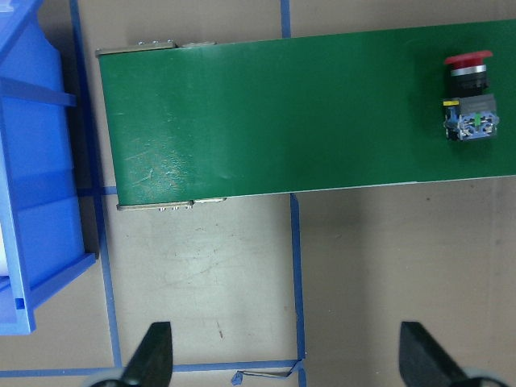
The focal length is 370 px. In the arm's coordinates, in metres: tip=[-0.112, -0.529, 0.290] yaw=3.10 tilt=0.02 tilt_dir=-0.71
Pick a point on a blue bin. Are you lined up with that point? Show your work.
Blue bin: pixel (42, 246)
Spot straight below the gripper: (276, 217)
Gap right in the picture ≈ -0.236 m
Gap up in the picture ≈ -0.011 m
Picture right, in the arm's axes = (cos(yaw), sin(yaw)) = (cos(3.10), sin(3.10)) = (-0.999, 0.042)
Picture up, in the arm's axes = (-sin(yaw), cos(yaw)) = (-0.042, -0.999)
Move = gap right × picture right + gap up × picture up = -0.236 × (-0.999, 0.042) + (-0.011) × (-0.042, -0.999) = (0.236, 0.001) m
New position = tip + move = (-0.112, -0.529) + (0.236, 0.001) = (0.124, -0.528) m
Distance to move = √(0.236² + 0.001²) = 0.236 m
Lined up (within 0.02 m)? 0.236 ≥ 0.02, so no
